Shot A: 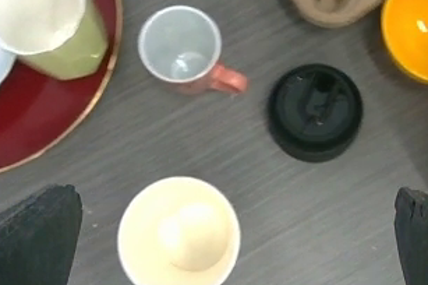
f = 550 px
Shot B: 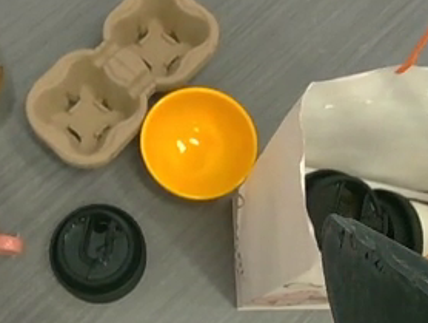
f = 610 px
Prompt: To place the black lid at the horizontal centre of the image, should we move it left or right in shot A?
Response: left

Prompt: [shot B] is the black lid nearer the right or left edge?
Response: left

